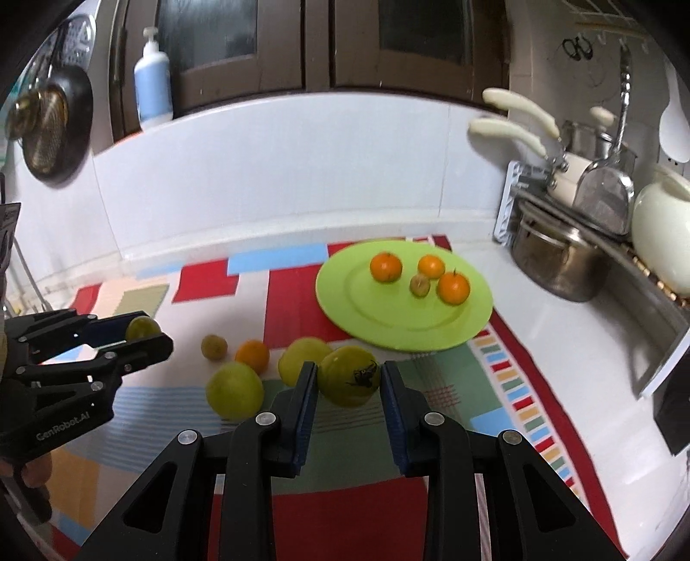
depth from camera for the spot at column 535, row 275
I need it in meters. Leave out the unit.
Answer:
0.346
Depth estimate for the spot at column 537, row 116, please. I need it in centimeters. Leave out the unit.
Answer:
24.4
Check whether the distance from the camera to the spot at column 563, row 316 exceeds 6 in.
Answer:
Yes
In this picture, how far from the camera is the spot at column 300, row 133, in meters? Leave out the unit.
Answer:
0.317
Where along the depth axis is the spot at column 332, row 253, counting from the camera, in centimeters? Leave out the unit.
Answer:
39.7
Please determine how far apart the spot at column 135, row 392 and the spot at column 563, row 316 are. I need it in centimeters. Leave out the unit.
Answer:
55.6
